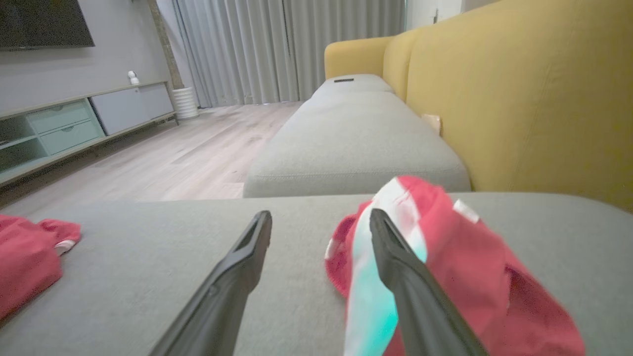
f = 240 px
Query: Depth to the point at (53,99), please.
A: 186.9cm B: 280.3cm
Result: A
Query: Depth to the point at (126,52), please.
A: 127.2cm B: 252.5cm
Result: B
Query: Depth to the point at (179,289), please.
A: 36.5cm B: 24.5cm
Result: B
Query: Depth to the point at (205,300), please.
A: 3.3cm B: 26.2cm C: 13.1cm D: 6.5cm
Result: D
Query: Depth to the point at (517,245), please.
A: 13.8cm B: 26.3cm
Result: B
